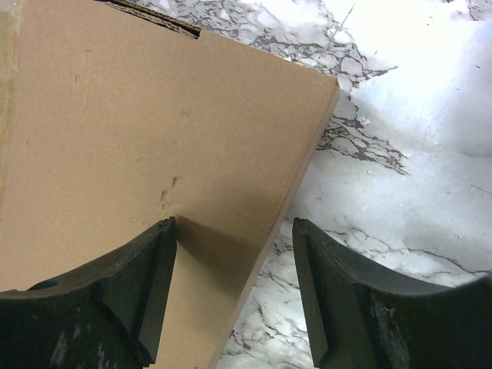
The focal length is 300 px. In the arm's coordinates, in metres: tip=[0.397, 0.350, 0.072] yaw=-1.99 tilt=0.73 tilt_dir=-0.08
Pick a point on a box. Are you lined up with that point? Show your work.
Box: pixel (146, 118)
Going straight down, the gripper lands at: (236, 226)
Offset right in the image ≈ -0.040 m
Offset up in the image ≈ 0.052 m
Image right, in the arm's axes = (cos(yaw), sin(yaw)) = (cos(-1.99), sin(-1.99)) = (-0.407, -0.913)
Image up, in the arm's axes = (-sin(yaw), cos(yaw)) = (0.913, -0.407)
Move = offset right × image right + offset up × image up = -0.040 × (-0.407, -0.913) + 0.052 × (0.913, -0.407) = (0.064, 0.015) m
New position = tip + move = (0.397, 0.350) + (0.064, 0.015) = (0.461, 0.365) m
Length of the move = √(0.064² + 0.015²) = 0.066 m
Lined up (within 0.02 m)? 0.066 ≥ 0.02, so no
